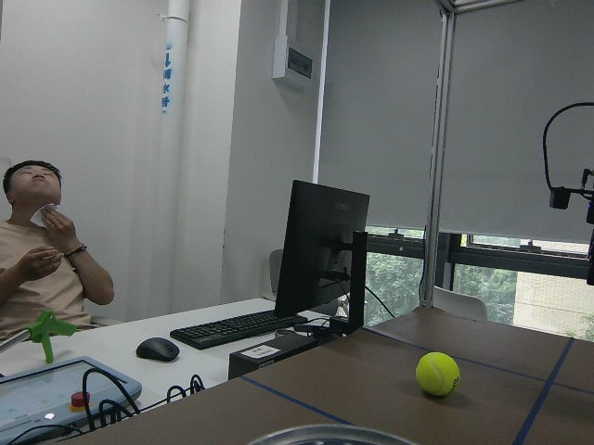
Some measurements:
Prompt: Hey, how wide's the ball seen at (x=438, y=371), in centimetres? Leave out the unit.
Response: 6.7

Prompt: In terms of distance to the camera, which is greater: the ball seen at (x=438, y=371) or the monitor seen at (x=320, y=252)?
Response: monitor

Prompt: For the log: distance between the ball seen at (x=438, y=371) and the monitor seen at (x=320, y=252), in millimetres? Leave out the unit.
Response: 483

